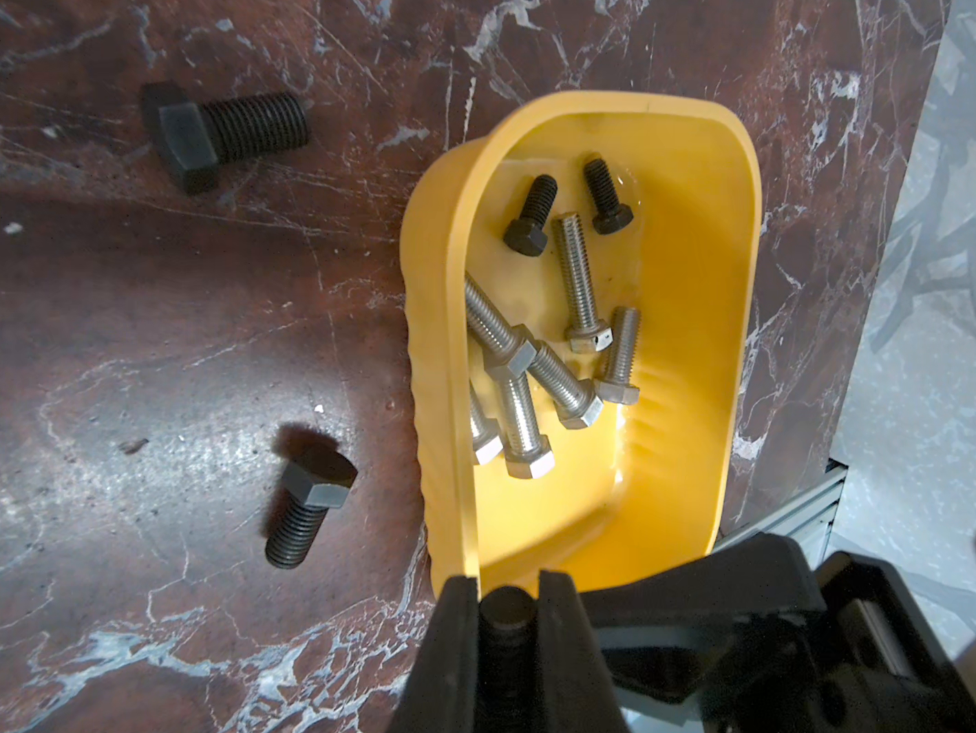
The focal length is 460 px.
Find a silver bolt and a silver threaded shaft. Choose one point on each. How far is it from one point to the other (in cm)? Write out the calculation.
Silver bolt: at (587, 333), depth ≈ 23.5 cm
Silver threaded shaft: at (623, 316), depth ≈ 25.8 cm
Gap across the image ≈ 2.6 cm
Depth gap = 25.8 − 23.5 = 2.3 cm
Straight-line distance = √(gap across the image² + depth gap²) = √(2.6² + 2.3²) = 3.5 cm
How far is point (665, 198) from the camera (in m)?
0.238
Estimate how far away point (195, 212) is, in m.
0.144
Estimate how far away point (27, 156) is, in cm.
12.1
